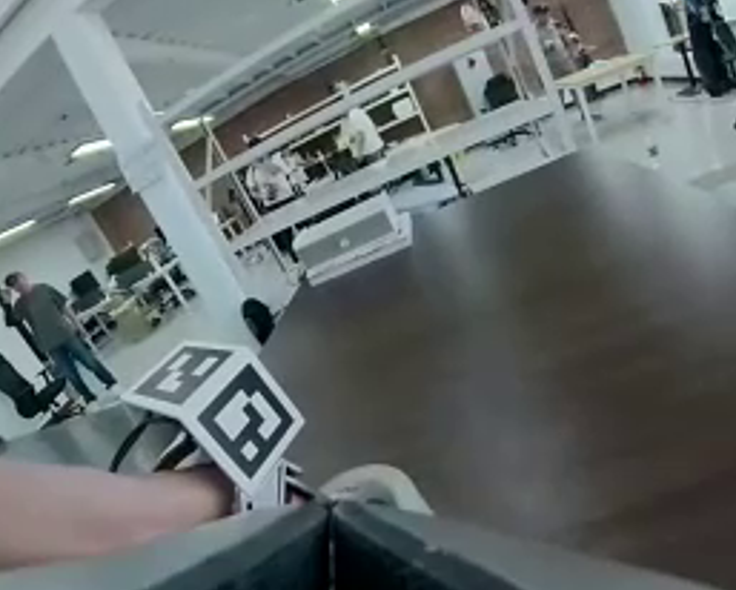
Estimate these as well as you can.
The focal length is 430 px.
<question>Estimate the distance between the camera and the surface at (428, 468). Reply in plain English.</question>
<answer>The camera is 38.9 cm from the surface at (428, 468).</answer>
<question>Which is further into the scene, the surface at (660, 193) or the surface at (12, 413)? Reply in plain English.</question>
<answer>The surface at (12, 413) lies farther out.</answer>
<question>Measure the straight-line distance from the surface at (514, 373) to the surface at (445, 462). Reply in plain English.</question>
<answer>About 12.8 cm apart.</answer>
